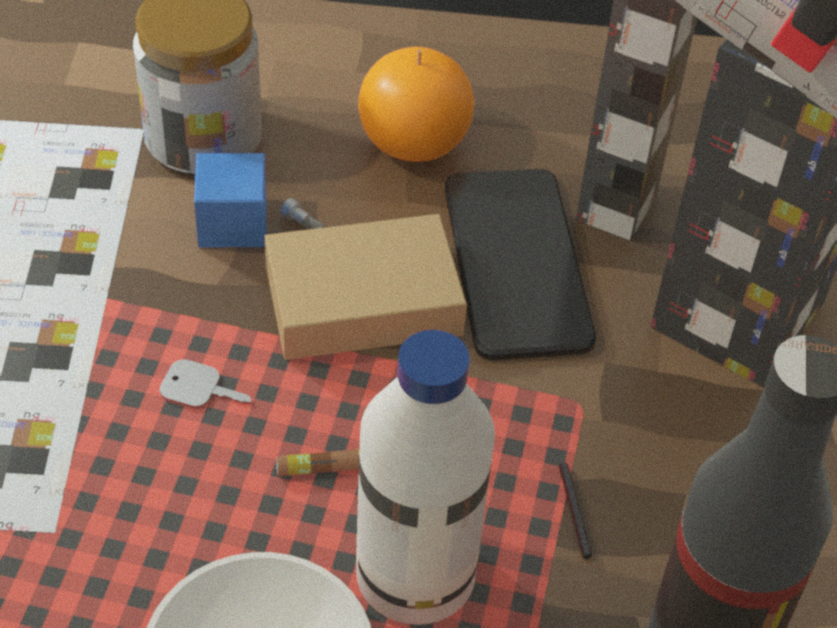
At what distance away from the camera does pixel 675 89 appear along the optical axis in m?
0.899

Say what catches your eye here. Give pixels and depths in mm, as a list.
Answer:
- bottle [758,505]: 641 mm

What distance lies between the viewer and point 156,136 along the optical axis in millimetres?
957

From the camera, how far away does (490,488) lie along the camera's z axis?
0.836 meters

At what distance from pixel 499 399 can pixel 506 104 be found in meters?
0.240

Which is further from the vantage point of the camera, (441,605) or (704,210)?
(704,210)

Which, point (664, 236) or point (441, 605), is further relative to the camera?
point (664, 236)

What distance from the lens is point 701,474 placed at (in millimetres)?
672

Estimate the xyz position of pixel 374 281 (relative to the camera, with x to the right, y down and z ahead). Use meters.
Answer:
(-0.025, -0.018, 0.887)

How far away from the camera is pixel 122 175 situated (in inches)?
38.25

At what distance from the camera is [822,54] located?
576 mm

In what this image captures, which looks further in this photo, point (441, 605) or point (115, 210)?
point (115, 210)

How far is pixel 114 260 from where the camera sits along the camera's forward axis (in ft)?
3.041

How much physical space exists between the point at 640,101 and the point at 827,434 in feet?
1.011

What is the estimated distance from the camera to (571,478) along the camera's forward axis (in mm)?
839

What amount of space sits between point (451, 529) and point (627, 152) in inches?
11.23

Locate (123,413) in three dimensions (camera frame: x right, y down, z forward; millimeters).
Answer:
(-159, 54, 857)

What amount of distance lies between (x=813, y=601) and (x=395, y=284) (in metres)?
0.279
